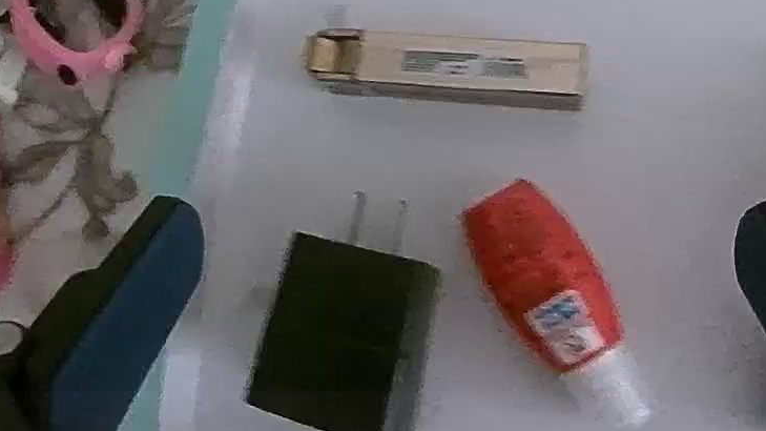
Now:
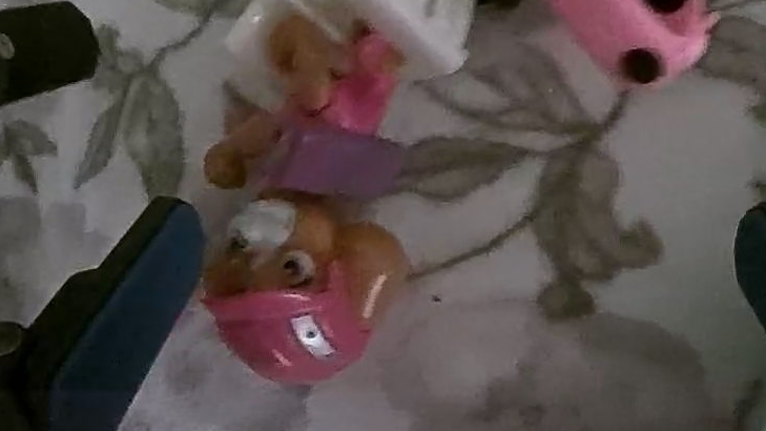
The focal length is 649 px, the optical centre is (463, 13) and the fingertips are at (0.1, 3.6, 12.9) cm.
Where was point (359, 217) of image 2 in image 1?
out of view
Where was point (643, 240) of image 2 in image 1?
[127, 183]
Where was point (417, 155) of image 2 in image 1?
[22, 158]
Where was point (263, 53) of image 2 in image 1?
out of view
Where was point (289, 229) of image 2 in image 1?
out of view
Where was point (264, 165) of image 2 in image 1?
out of view
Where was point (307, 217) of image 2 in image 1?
out of view
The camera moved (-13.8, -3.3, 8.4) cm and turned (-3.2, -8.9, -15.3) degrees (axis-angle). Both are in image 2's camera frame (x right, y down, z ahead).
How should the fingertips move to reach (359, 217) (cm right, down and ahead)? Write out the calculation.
Same point in image 1: out of view, so can't triangulate
Depth by eye ≈ 15.0 cm
Right of the camera ≈ -2.5 cm
Down from the camera ≈ 4.9 cm
Offset = (right, down, depth) - fingertips = (-2.5, 4.9, 15.0) - (0.1, 3.6, 12.9) = (-2.6, 1.3, 2.1) cm
Between the fingers? no
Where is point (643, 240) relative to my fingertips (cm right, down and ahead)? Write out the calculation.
Same point in image 1: (127, 183)
Lens distortion: too large to triangulate
Depth by eye ≈ 13.8 cm
Right of the camera ≈ 4.1 cm
Down from the camera ≈ 5.2 cm
Offset = (right, down, depth) - fingertips = (4.1, 5.2, 13.8) - (0.1, 3.6, 12.9) = (4.0, 1.6, 0.9) cm
Between the fingers? maybe
